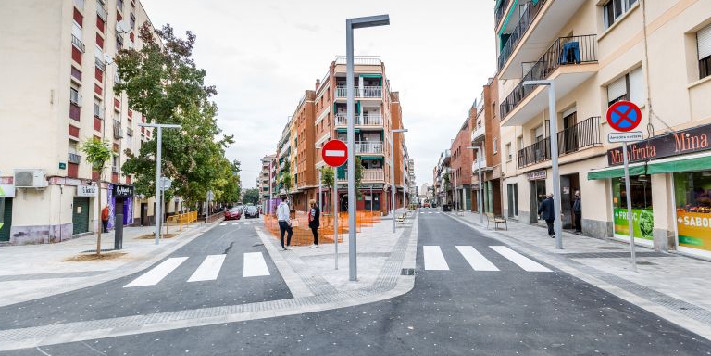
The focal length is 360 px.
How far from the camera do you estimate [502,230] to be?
17.0 meters

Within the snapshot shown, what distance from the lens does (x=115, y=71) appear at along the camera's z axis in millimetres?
23116

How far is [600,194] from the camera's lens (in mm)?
12866

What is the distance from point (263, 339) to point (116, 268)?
7124 millimetres

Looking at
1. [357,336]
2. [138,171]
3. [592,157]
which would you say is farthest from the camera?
[138,171]

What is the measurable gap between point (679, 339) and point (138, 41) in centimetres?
3354

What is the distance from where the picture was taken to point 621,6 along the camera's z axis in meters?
11.8

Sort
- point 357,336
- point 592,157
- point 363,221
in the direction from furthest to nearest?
point 363,221 > point 592,157 > point 357,336

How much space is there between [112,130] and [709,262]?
2829cm

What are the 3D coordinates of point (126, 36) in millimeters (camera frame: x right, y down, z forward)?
(-15982, -9848, 25258)

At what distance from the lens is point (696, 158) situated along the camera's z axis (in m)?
8.01

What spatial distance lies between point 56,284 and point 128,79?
15.2 meters

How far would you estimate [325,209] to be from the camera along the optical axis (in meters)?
41.3

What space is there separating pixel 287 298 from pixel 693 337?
16.8ft

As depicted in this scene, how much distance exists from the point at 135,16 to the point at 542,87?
2853 cm

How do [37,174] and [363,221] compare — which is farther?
[363,221]

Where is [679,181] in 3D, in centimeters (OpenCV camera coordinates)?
(848, 9, 928)

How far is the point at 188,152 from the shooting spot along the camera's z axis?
2011 centimetres

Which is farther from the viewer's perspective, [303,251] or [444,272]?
[303,251]

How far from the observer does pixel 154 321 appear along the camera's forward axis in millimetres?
4804

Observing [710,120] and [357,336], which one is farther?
[710,120]

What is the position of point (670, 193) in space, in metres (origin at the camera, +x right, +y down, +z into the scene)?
(8.45, 0.41, 9.50)

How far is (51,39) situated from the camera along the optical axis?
656 inches
